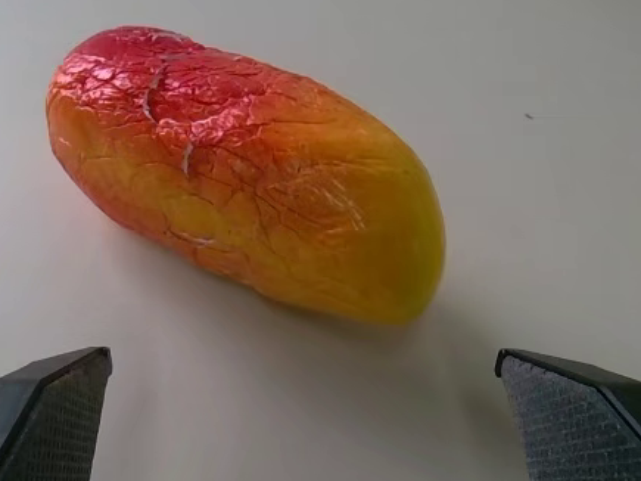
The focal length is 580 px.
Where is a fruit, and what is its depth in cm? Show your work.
Pixel: (224, 155)
Endpoints: (206, 267), (293, 74)
Apparent size = √((293 - 206)² + (267 - 74)²) = 212 px
Actual size ≈ 4.6 cm
Distance from the camera = focal length · actual size / apparent size = 580 · 4.6 / 212 = 12.6 cm
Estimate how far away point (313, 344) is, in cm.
13.5
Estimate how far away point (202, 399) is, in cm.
12.6
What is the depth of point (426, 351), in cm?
13.1
